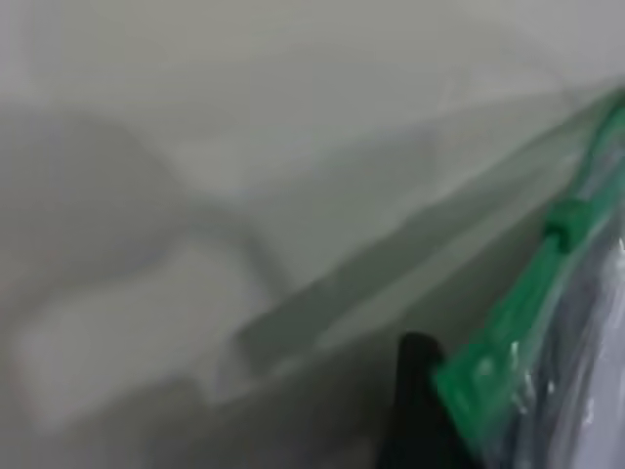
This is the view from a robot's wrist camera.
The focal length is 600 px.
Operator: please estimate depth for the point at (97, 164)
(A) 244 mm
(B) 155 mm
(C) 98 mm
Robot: (C)
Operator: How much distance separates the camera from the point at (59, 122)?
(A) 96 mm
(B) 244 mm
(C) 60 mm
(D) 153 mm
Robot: (A)
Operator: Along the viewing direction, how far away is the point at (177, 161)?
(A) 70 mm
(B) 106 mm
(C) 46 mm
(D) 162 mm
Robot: (B)
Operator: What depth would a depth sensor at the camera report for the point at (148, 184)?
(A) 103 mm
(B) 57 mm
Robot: (A)
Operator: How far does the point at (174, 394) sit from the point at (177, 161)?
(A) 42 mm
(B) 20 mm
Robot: (A)
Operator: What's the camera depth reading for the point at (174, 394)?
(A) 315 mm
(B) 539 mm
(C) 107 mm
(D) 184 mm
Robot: (C)
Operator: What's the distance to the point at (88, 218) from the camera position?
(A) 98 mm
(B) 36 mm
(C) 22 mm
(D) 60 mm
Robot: (A)
